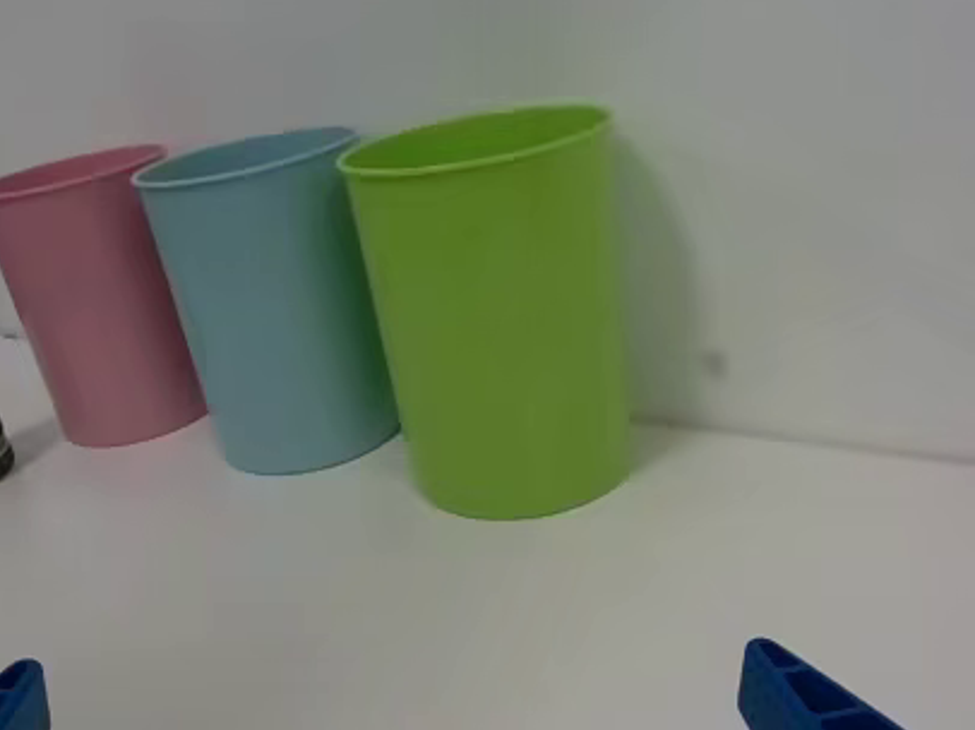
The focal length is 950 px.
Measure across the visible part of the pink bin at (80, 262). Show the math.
Real span ≈ 26.1 cm
Edges: (65, 159), (131, 442)
Apparent span = sqrt((131 - 65)^2 + (442 - 159)^2) = 291 px
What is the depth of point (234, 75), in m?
0.704
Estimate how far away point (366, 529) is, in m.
0.589
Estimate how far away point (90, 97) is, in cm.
81.1
